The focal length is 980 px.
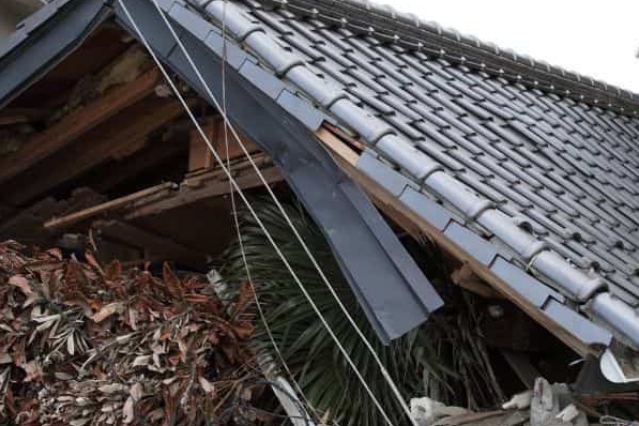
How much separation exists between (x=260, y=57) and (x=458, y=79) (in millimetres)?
2791

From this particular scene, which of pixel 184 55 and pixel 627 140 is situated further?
pixel 627 140

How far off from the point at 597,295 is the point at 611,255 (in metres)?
1.36

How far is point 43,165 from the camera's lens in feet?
24.9

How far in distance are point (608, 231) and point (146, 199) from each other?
322cm

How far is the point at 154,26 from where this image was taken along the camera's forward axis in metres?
5.79

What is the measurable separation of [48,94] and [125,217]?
1.07m

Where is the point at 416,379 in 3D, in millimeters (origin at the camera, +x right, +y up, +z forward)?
(558, -953, 5590)

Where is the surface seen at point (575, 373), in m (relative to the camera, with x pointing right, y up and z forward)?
(1.63, -1.02, 6.20)

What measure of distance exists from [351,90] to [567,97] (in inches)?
178

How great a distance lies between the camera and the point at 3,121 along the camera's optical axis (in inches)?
277

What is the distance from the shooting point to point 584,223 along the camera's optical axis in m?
5.89

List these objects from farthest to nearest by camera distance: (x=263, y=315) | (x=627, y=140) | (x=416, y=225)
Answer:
(x=627, y=140)
(x=263, y=315)
(x=416, y=225)

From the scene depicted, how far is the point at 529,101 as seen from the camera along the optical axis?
8.45m

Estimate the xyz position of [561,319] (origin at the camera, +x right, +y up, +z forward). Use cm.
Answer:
(105, -46, 421)

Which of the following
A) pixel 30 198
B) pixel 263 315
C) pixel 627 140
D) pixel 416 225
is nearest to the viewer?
pixel 416 225

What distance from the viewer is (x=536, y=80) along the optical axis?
913 cm

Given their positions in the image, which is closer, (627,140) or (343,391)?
(343,391)

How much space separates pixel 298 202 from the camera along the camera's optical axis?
6372mm

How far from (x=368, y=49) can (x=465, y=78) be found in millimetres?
1171

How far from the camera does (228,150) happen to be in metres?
6.31

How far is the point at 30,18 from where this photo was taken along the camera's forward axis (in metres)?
6.10
